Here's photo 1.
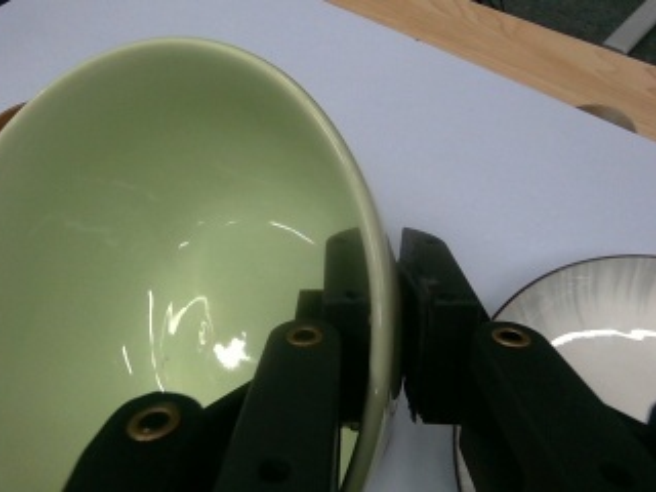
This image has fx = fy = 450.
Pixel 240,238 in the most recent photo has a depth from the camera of 17.9 cm.
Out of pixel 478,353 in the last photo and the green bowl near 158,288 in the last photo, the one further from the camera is the green bowl near 158,288 in the last photo.
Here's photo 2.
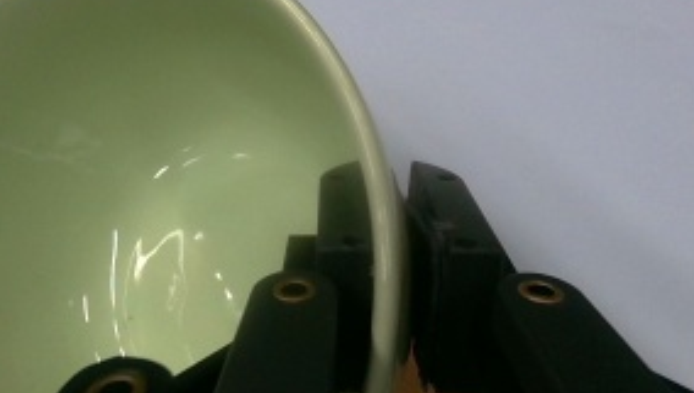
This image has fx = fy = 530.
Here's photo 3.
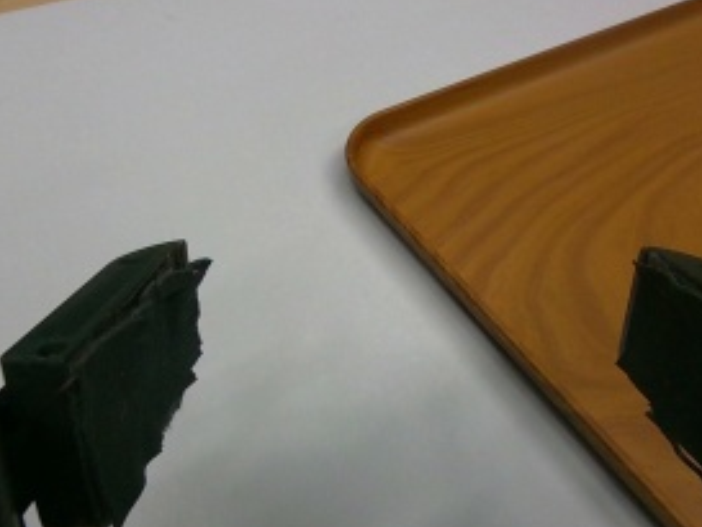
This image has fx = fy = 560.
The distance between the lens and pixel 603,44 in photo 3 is 31.3 cm.
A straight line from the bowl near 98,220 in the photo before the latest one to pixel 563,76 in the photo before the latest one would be 22.4 cm long.
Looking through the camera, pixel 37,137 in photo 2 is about 16.4 cm away.
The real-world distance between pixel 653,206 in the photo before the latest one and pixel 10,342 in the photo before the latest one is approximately 25.0 cm.
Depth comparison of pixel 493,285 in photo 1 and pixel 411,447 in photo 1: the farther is pixel 493,285 in photo 1.
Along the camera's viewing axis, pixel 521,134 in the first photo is 29.8 cm out.
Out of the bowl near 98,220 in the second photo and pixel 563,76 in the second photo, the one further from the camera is pixel 563,76 in the second photo.
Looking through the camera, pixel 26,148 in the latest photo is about 26.9 cm away.
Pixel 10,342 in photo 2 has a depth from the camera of 16.3 cm.
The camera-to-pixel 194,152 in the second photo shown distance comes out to 17.5 cm.
